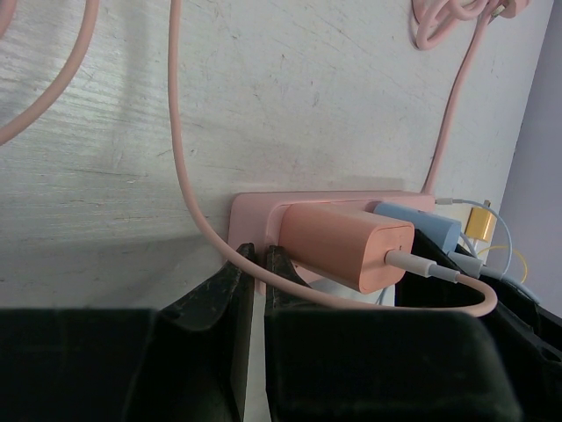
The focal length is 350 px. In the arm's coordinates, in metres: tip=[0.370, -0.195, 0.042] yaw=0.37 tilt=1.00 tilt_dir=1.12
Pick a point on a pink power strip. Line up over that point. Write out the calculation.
Pink power strip: pixel (256, 213)
Spot straight below the gripper: (262, 253)
Offset right in the image ~ 0.001 m
Offset up in the image ~ 0.017 m
Image right, in the arm's axes = (cos(yaw), sin(yaw)) = (cos(0.37), sin(0.37)) = (0.932, 0.362)
Image up, in the arm's axes = (-sin(yaw), cos(yaw)) = (-0.362, 0.932)
Move = offset right * image right + offset up * image up = 0.001 * (0.932, 0.362) + 0.017 * (-0.362, 0.932) = (-0.005, 0.016) m
New position = tip + move = (0.370, -0.195) + (-0.005, 0.016) = (0.365, -0.179) m
Distance to move = sqrt((-0.005)**2 + 0.016**2) = 0.017 m
Lined up before moving (within 0.02 m)? 0.017 < 0.02, so yes
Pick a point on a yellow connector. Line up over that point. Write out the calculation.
Yellow connector: pixel (480, 224)
Spot straight below the gripper: (262, 253)
Offset right in the image ~ 0.433 m
Offset up in the image ~ -0.087 m, ignoring height (the point only appears above the landing spot because of the viewpoint)
Image right, in the arm's axes = (cos(yaw), sin(yaw)) = (cos(0.37), sin(0.37)) = (0.932, 0.362)
Image up, in the arm's axes = (-sin(yaw), cos(yaw)) = (-0.362, 0.932)
Move = offset right * image right + offset up * image up = 0.433 * (0.932, 0.362) + (-0.087) * (-0.362, 0.932) = (0.435, 0.076) m
New position = tip + move = (0.370, -0.195) + (0.435, 0.076) = (0.805, -0.119) m
Distance to move = sqrt(0.435**2 + 0.076**2) = 0.442 m
Lined up before moving (within 0.02 m)? 0.442 >= 0.02, so no
